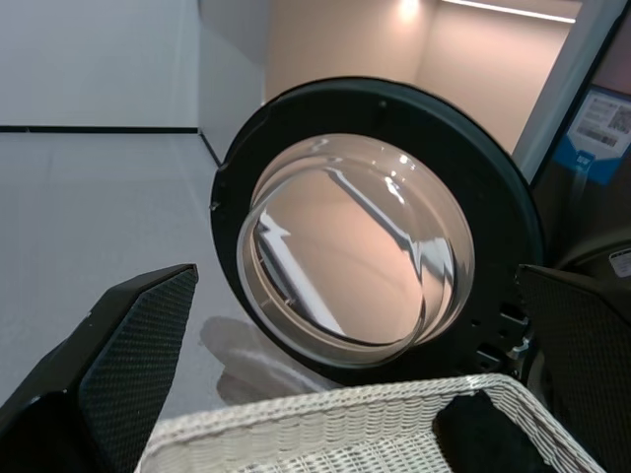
> In this image, is the porthole door at (x=380, y=232) over 70 cm away from the camera? Answer in JSON.
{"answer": false}
> From the camera, how far is the spot at pixel (x=420, y=169) in cm? A rough figure will do. Answer in JSON.
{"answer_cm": 40}
> Figure out whether the spot at pixel (x=568, y=268) or the spot at pixel (x=72, y=313) is nearer the camera. Answer in JSON.
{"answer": "spot at pixel (x=568, y=268)"}
> From the spot at pixel (x=72, y=313), how far is the porthole door at (x=380, y=232) in cm? A rough figure will do. Answer in JSON.
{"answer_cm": 79}
> The spot at pixel (x=420, y=169) from the spot at pixel (x=283, y=219), distance in cm? A rough figure will do. Answer in JSON.
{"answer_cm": 17}
> The spot at pixel (x=309, y=162) — depth in cm? A rough figure will do. Answer in JSON.
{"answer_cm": 43}
